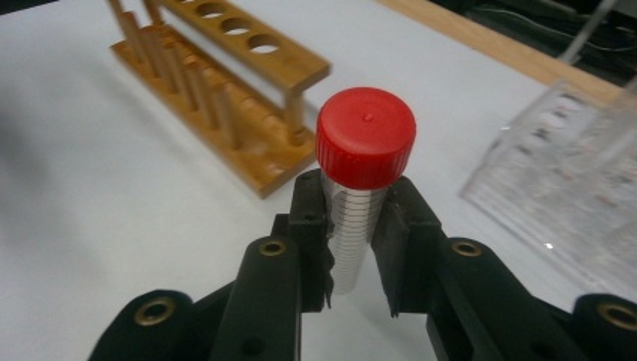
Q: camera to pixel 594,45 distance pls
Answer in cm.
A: 146.3 centimetres
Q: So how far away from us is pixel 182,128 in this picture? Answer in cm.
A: 28.5 centimetres
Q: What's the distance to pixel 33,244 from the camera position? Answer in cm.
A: 21.6 centimetres
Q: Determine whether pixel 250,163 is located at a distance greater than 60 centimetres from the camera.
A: no
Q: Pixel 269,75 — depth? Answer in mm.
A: 198 millimetres
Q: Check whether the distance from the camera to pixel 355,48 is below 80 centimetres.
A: yes
